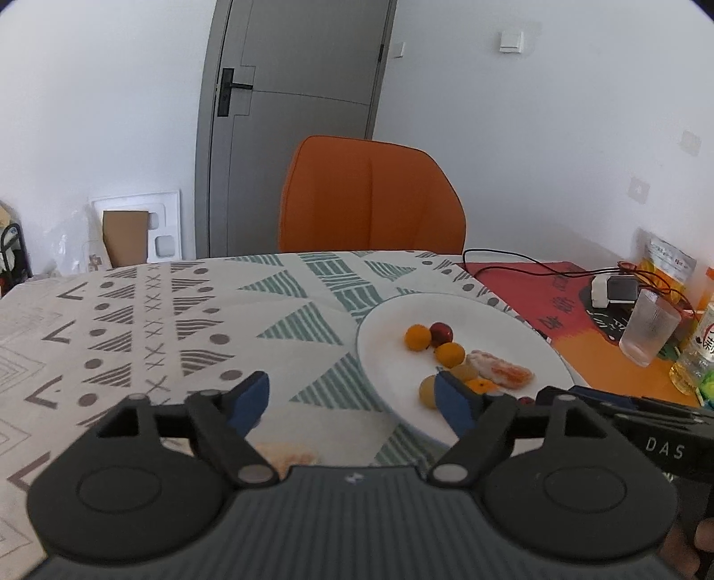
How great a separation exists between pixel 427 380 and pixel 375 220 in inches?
22.84

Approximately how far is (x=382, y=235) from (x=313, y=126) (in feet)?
3.226

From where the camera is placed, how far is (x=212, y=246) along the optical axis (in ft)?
5.030

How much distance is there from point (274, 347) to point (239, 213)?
139.5 centimetres

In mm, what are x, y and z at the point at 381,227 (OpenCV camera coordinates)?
(65, -170, 782)

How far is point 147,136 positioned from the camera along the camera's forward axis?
113.7 centimetres

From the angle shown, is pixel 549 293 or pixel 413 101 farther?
pixel 413 101

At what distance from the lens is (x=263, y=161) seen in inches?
56.53

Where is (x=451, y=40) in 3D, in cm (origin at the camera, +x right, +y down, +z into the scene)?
(38.5, -101.8, 97.8)

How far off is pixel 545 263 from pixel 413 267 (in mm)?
397

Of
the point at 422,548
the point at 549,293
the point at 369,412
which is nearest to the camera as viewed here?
the point at 422,548

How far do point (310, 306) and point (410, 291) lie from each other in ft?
0.448

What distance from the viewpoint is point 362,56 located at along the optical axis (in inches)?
52.55

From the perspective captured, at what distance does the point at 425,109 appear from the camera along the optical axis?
1.210 m

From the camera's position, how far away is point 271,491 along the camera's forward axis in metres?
0.053

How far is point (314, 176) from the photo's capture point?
0.641 metres

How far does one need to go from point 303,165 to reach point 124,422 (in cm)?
63.3

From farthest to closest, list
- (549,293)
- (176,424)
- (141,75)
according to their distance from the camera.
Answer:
1. (141,75)
2. (549,293)
3. (176,424)

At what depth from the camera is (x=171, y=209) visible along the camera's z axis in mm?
1339

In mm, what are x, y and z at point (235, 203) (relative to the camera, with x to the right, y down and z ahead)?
(-567, -457, 1480)

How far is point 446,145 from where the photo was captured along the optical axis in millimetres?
1142

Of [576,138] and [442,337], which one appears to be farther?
[576,138]
